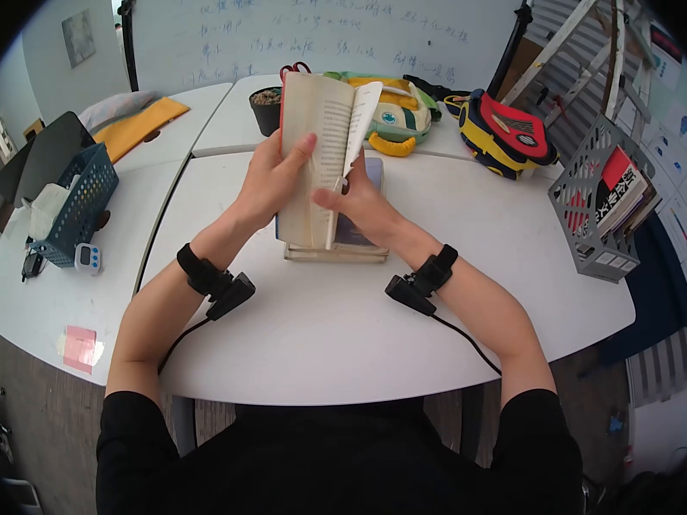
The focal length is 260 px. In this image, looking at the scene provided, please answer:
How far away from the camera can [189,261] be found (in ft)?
0.83

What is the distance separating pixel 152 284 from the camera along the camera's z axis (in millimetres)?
239

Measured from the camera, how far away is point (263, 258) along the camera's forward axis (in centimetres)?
39.0

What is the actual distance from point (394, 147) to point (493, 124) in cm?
25.7

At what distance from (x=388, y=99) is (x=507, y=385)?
2.198ft

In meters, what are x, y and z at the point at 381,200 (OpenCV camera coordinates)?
(0.044, -0.067, 0.304)

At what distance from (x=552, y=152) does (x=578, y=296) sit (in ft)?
1.16

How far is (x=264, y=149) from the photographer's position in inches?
10.36

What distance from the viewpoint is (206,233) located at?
25.6 cm

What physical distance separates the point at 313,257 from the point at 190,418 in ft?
1.16

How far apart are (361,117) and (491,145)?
1.364 ft

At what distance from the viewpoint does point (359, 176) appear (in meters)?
0.32

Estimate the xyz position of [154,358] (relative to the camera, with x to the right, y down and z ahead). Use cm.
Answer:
(-23.2, 12.1, 24.4)

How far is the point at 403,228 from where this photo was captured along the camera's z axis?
30.0cm

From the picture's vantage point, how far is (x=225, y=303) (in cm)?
30.5

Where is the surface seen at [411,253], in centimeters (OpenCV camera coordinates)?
(8.1, -0.5, 30.9)

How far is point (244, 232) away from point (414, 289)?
0.22 meters

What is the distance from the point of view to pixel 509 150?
486 mm
